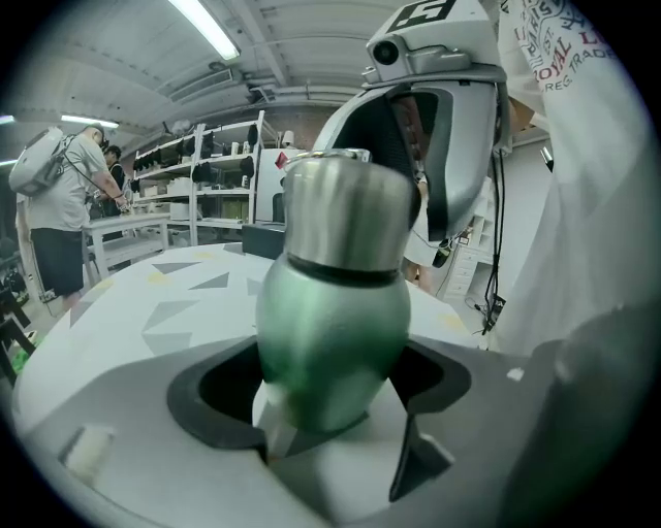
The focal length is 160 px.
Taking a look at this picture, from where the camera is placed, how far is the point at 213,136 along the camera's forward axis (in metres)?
1.385

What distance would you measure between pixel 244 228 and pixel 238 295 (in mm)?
219

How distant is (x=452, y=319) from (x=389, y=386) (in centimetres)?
18.0

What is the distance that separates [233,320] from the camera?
0.478 feet

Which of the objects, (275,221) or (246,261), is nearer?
(246,261)

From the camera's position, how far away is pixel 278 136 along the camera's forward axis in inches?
72.39

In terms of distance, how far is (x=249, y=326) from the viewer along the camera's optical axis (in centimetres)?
14.2

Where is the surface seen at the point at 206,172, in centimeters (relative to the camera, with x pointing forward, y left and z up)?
(156.7, 153.0, 115.0)

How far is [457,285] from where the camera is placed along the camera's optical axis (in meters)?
1.742

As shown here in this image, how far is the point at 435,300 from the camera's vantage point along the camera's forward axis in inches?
9.77

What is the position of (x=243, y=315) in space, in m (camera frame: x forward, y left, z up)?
(0.156, 0.090, -0.061)

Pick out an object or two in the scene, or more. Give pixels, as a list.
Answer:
- green travel cup (333, 331)

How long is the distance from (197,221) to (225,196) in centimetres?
52.5

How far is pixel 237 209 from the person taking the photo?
1894 mm

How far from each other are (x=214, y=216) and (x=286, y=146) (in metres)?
1.457

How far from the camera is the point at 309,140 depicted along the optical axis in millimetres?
1935

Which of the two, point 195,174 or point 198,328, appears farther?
point 195,174

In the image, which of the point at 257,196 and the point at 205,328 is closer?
the point at 205,328
